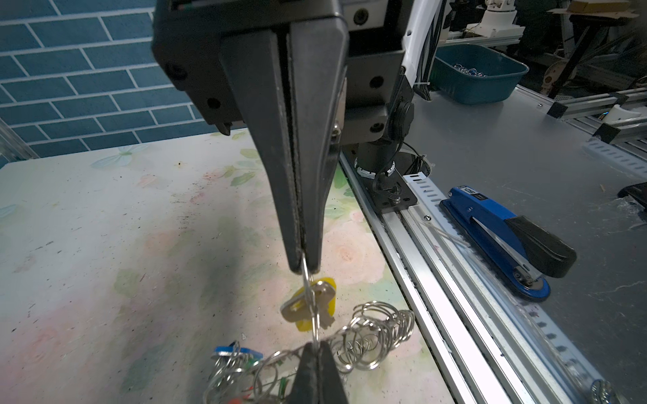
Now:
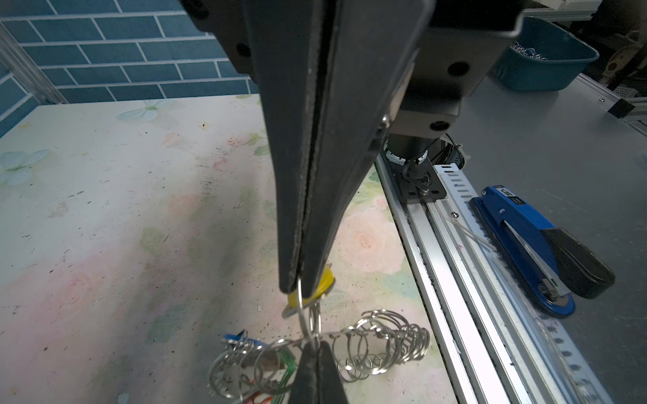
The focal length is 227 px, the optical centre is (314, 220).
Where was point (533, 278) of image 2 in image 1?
[507, 267]
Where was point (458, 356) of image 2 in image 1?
[449, 355]
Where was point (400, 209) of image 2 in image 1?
[376, 219]
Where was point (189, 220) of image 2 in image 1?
[166, 257]
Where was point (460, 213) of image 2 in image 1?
[432, 216]
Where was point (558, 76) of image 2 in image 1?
[498, 90]
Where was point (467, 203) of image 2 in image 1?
[437, 206]
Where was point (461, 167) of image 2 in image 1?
[428, 174]
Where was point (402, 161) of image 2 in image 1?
[373, 174]
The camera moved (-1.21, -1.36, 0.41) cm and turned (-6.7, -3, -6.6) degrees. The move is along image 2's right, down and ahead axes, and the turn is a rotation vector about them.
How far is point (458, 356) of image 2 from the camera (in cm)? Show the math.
In image 1: (449, 355)
Lens distortion: small, but non-square pixels can throw off triangulation
Estimated depth ≈ 23.0 cm
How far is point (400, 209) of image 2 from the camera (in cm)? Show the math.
In image 1: (376, 219)
Lens distortion: small
Without the rotation = (376, 219) rotated by (6.7, 3, 6.6) degrees = (391, 200)
Parallax in x = 391 - 400 = -9 px, too small to triangulate
Estimated depth ≈ 33.1 cm
